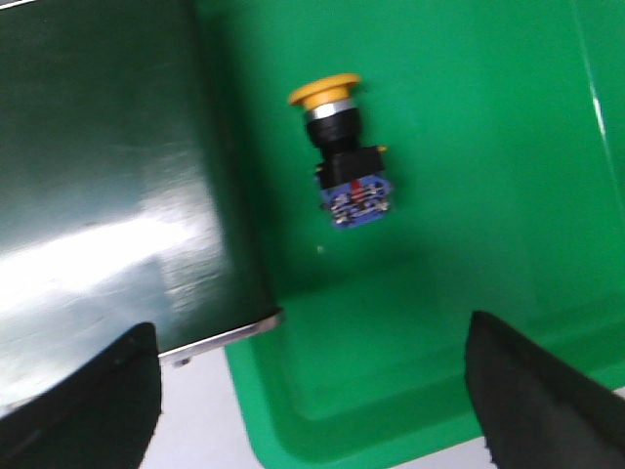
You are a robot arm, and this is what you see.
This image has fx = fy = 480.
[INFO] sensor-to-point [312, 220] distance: 27.4 centimeters
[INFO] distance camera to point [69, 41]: 20.0 centimeters
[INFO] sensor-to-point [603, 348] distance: 27.2 centimeters
